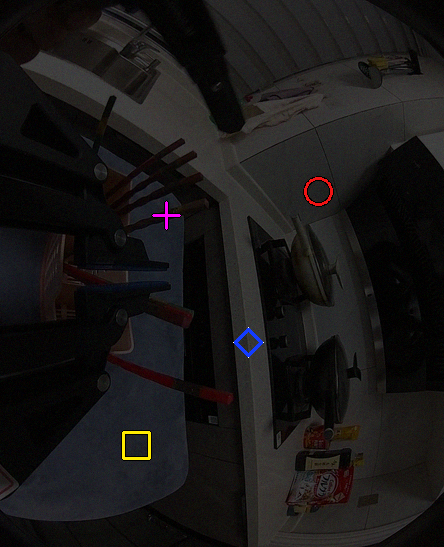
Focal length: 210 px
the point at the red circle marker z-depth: 81 cm.
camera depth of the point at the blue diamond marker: 49 cm.
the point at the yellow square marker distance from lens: 24 cm.
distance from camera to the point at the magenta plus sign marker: 17 cm.
